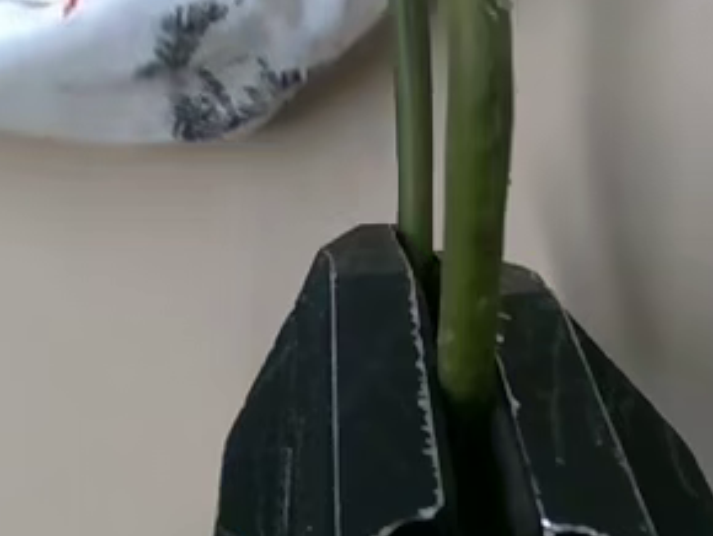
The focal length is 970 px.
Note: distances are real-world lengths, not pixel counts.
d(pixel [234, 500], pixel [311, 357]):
1.2 cm
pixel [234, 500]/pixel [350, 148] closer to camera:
pixel [234, 500]
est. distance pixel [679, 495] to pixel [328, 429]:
2.3 cm
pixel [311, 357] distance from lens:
7.0 cm
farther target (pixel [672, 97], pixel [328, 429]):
pixel [672, 97]
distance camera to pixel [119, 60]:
14.6 cm
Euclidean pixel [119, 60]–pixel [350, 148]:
4.3 cm
